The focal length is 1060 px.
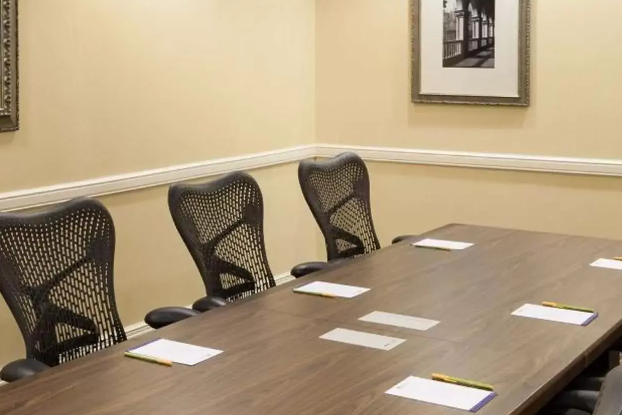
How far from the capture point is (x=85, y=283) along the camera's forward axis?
3049 mm

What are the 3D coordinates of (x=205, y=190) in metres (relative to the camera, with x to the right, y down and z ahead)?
(-0.36, -0.06, 3.62)

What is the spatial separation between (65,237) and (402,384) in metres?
1.17

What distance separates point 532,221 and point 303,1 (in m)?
1.80

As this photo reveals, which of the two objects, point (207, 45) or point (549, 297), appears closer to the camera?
point (549, 297)

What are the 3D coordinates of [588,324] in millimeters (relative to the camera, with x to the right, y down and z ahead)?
(736, 315, 2871)

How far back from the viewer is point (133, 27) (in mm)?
4868

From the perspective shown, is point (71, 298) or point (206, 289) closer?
point (71, 298)

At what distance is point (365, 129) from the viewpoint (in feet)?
20.3

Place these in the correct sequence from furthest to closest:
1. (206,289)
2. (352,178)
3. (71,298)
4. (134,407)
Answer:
(352,178)
(206,289)
(71,298)
(134,407)

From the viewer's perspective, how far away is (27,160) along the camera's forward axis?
4.31 m

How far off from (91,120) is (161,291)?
0.95 meters

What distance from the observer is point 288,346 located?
265 cm

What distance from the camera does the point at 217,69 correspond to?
547 cm

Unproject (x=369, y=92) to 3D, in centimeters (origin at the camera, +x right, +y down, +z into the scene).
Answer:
(33, -65, 616)

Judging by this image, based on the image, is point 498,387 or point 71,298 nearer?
point 498,387

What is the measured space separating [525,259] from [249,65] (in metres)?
2.42

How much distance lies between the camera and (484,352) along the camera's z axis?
8.53 feet

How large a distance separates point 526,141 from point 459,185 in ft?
1.46

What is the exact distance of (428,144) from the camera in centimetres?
599

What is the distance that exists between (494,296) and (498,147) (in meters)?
2.70

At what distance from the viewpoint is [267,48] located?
5.87 meters

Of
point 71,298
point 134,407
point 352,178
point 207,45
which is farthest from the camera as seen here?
point 207,45
